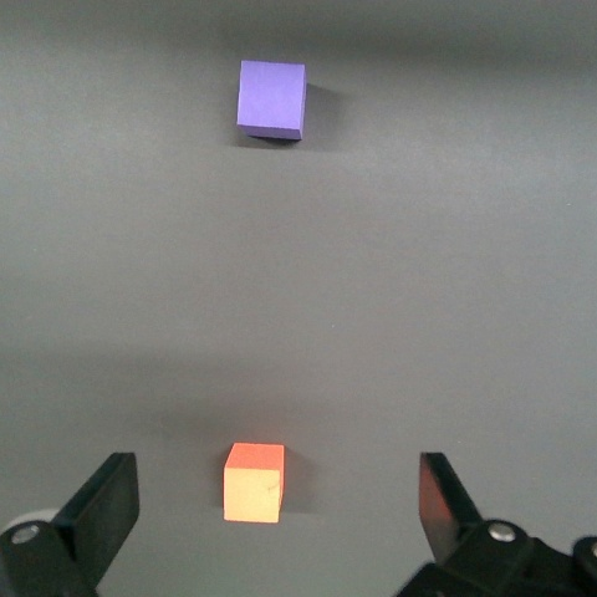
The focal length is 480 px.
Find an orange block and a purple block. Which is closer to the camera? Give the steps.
Orange block: pixel (254, 465), depth: about 52.6 cm
Purple block: pixel (270, 111), depth: about 46.6 cm
Comparison: 46.6 < 52.6
Answer: purple block
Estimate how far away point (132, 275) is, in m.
0.551
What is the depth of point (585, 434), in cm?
55.6
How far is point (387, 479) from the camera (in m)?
0.573
